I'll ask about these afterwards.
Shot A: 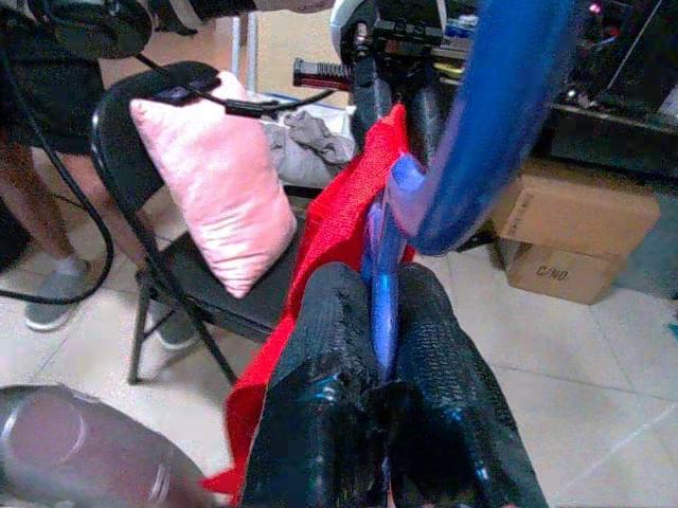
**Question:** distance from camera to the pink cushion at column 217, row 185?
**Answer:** 76.4 centimetres.

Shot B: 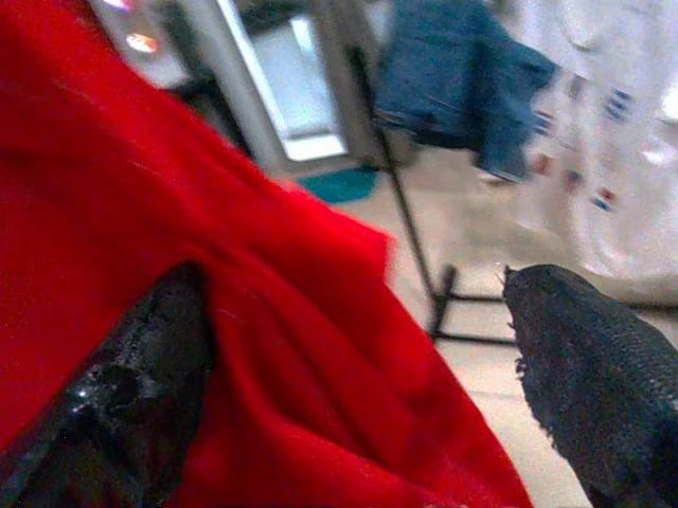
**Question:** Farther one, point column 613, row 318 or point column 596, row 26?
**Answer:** The farther one is point column 596, row 26.

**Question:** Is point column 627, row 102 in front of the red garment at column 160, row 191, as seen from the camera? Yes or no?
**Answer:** No

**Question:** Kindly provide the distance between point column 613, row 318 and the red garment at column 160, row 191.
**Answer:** Best guess: 8.2 centimetres.

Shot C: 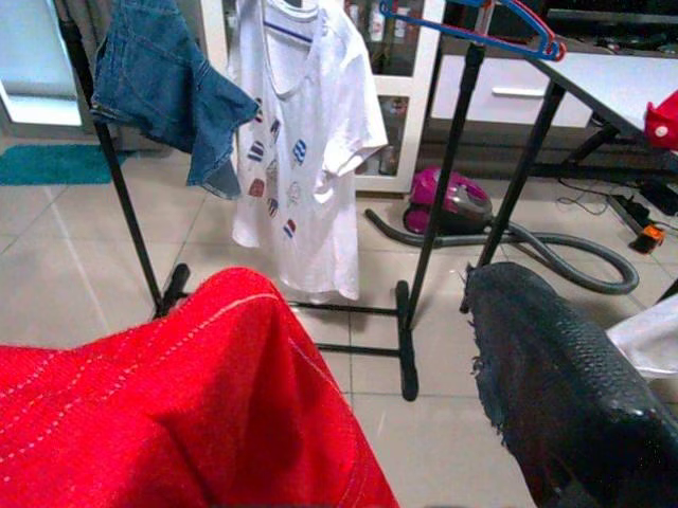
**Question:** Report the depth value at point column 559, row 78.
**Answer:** Depth: 69.4 centimetres.

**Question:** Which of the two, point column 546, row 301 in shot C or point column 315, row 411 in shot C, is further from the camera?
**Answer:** I'd go with point column 315, row 411 in shot C.

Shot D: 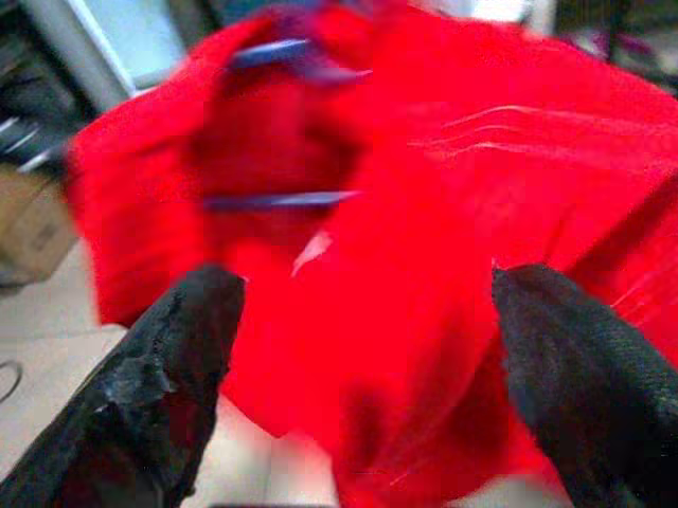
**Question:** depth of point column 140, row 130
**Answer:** Maybe 18.9 centimetres.

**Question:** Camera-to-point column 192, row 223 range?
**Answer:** The depth is 20.2 centimetres.

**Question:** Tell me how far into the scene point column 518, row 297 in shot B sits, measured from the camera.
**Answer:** 9.1 centimetres or so.

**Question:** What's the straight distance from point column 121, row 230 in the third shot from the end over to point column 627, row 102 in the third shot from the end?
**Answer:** I'd say 76.7 centimetres.

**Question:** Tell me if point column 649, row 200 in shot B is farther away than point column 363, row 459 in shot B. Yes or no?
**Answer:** Yes

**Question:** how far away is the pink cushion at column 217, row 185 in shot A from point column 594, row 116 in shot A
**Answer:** Roughly 97.6 centimetres in a straight line.

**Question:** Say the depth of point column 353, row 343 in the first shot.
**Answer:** Close to 6.3 centimetres.

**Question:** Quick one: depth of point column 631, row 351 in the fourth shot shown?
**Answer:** About 6.5 centimetres from the camera.

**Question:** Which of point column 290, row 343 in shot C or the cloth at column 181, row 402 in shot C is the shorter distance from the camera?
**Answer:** The cloth at column 181, row 402 in shot C is nearer the lens.

